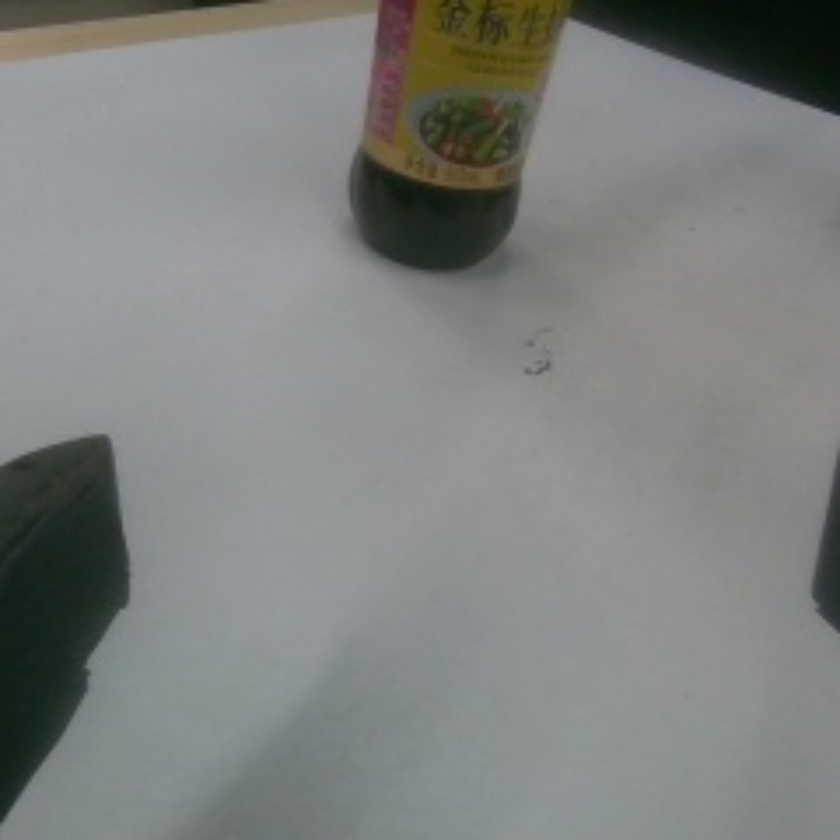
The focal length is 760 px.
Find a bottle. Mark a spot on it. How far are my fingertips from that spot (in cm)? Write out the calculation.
Where the fingertips would meet: pixel (464, 464), depth ≈ 11.2 cm
Bottle: pixel (463, 50), depth ≈ 23.1 cm
Ahead = object depth - fingertip depth = 23.1 - 11.2 = 11.9 cm
Right of the fingertips ≈ 1.1 cm
Down from the fingertips ≈ -11.9 cm
Straight-line distance = √(ahead² + right² + down²) = √(11.9² + 1.1² + (-11.9)²) = 16.9 cm
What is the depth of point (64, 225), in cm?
26.9
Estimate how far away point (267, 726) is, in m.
0.149
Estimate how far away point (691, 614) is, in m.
0.187
